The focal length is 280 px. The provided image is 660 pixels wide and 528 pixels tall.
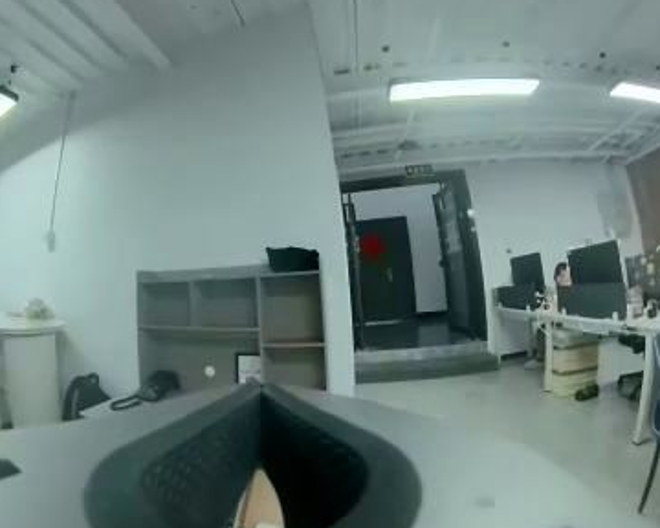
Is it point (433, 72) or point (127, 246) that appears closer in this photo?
point (127, 246)

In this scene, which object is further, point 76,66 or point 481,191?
point 481,191

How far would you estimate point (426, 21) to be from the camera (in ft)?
4.967

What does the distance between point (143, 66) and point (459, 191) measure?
396.7cm

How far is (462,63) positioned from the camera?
1940 mm

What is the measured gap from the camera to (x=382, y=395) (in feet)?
9.771

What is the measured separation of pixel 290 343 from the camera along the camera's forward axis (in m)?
1.066

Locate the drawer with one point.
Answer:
(257, 512)

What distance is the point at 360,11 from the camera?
1407 mm

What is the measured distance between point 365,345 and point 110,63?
4.177 m

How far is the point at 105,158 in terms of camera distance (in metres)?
1.291

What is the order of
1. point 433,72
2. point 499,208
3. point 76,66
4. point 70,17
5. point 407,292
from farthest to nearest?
point 407,292 > point 499,208 > point 433,72 > point 76,66 > point 70,17

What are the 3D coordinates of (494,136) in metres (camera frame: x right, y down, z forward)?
(2.144, -1.542, 3.177)

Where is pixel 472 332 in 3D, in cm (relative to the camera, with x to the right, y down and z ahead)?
(198.4, 94.9, 374.5)

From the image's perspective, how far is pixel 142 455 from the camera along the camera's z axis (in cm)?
4.8

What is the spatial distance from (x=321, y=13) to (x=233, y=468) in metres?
2.120

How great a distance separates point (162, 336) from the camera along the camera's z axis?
3.912 feet

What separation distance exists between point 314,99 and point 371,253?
325.7cm
